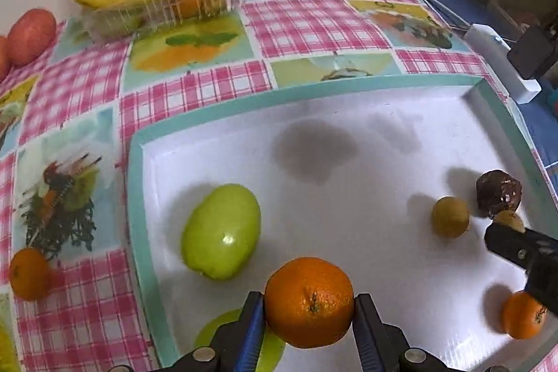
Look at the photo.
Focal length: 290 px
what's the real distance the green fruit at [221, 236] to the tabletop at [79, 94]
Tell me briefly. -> approx 8.3 inches
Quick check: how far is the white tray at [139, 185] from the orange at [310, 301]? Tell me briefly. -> Just about 4.8 inches.
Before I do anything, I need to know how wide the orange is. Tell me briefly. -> Approximately 1.3 inches.
